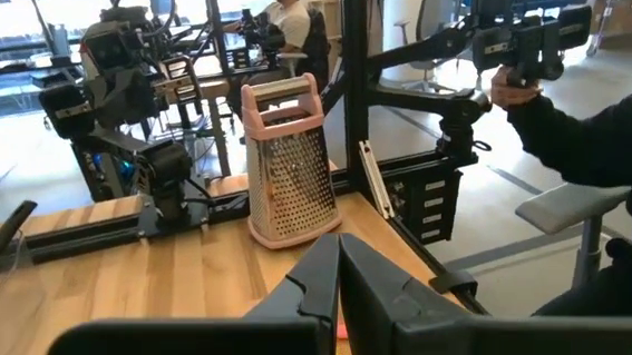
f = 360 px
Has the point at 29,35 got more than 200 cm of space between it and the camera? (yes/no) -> yes
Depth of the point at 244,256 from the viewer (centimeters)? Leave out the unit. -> 58.3
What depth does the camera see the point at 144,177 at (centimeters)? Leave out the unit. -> 59.6
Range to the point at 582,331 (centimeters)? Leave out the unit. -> 3.6
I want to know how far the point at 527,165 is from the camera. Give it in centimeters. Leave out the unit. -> 267.4
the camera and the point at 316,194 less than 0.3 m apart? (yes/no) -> no
